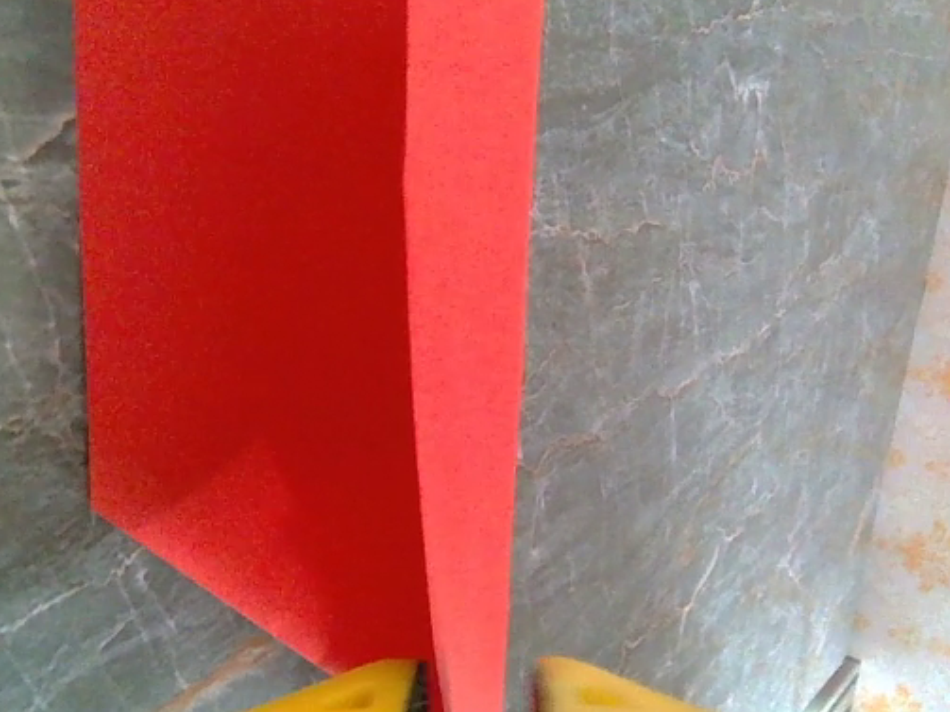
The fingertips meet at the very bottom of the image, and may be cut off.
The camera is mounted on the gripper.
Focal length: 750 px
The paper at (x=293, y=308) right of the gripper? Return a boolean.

False

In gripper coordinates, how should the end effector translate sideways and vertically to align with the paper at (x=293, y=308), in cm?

left 2.3, up 4.5

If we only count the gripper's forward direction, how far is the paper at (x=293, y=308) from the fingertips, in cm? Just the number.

1.7

